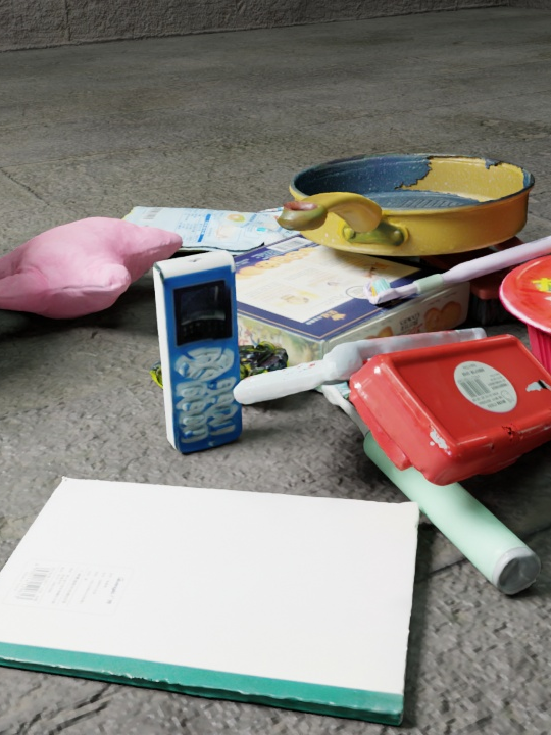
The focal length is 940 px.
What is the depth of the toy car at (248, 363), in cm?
66.4
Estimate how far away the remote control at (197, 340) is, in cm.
58.1
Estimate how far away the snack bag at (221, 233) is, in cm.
93.6
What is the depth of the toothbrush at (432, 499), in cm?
55.1
